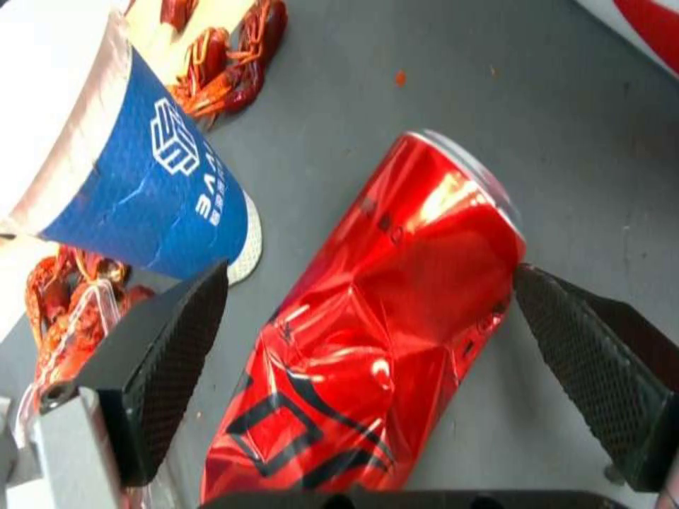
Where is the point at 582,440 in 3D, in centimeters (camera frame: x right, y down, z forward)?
(8.7, 5.1, 12.2)

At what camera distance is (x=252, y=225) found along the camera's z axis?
8.69 inches

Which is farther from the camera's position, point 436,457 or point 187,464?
point 187,464

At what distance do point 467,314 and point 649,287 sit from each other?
70 mm

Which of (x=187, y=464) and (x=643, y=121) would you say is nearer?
(x=643, y=121)

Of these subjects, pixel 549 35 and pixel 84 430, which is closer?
pixel 84 430

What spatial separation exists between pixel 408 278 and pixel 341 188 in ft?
0.337

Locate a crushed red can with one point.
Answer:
(382, 318)

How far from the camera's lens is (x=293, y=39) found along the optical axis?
10.76 inches

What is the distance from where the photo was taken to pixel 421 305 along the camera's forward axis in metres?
0.113

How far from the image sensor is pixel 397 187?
4.71 inches

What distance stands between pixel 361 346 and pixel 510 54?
0.146 metres

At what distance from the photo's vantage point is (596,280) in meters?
0.133

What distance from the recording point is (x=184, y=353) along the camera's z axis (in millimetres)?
90

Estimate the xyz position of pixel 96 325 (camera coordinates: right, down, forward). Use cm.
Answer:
(-18.5, 4.2, 25.6)

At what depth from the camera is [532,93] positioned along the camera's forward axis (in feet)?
0.543

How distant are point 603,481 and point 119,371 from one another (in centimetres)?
15.1

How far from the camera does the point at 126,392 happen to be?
0.230 feet
